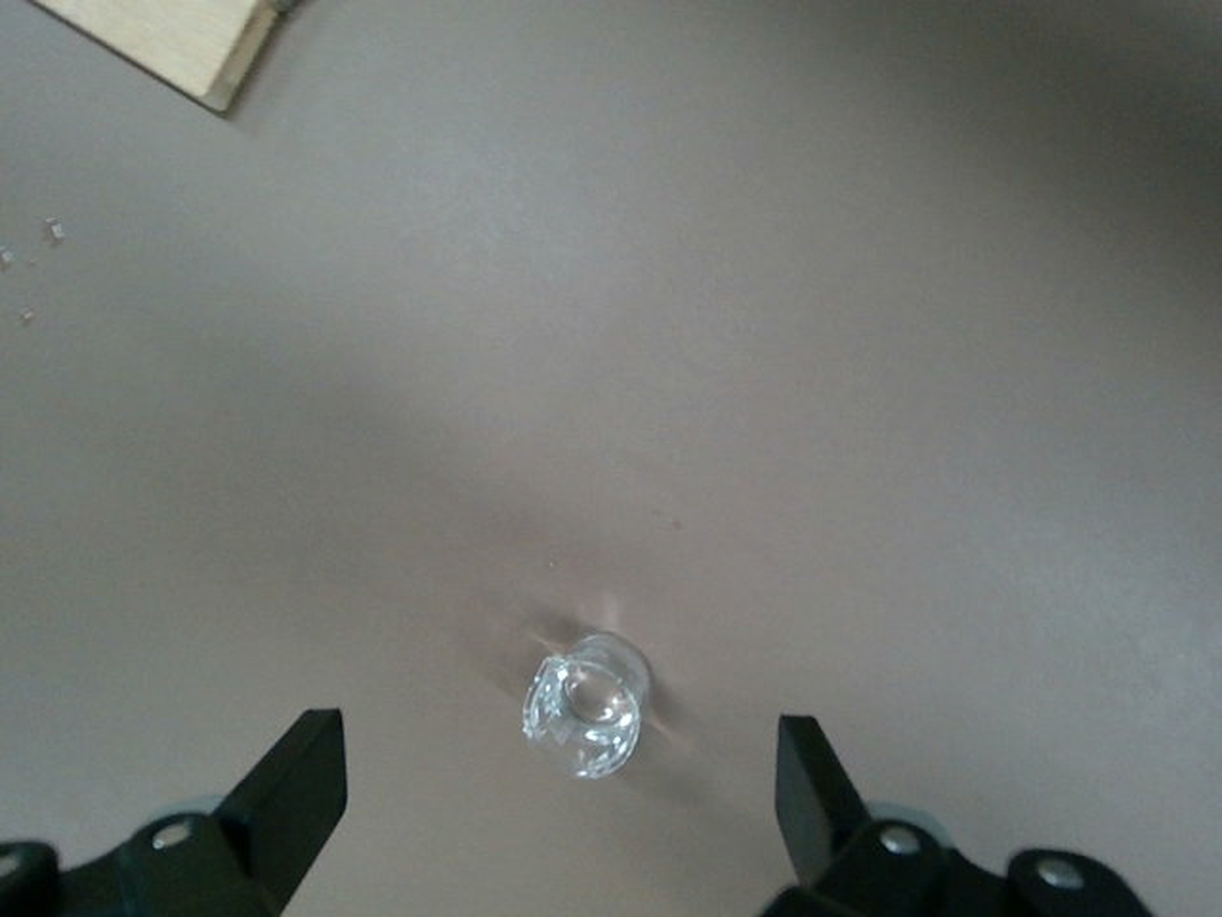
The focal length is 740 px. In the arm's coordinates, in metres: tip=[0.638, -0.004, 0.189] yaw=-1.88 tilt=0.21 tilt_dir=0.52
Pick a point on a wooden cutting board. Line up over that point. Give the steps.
Wooden cutting board: pixel (201, 46)
Going straight down, the gripper lands at: (652, 595)
Gap right in the picture: about -0.224 m
Gap up in the picture: about 0.281 m
Picture right, in the arm's axes = (cos(yaw), sin(yaw)) = (cos(-1.88), sin(-1.88)) = (-0.304, -0.953)
Picture up, in the arm's axes = (-sin(yaw), cos(yaw)) = (0.953, -0.304)
Move = gap right * picture right + gap up * picture up = -0.224 * (-0.304, -0.953) + 0.281 * (0.953, -0.304) = (0.336, 0.128) m
Target = tip + move = (0.638, -0.004) + (0.336, 0.128) = (0.974, 0.124) m
Distance to move = sqrt(0.336^2 + 0.128^2) = 0.360 m
Lined up to begin with (within 0.02 m)? 0.360 >= 0.02, so no
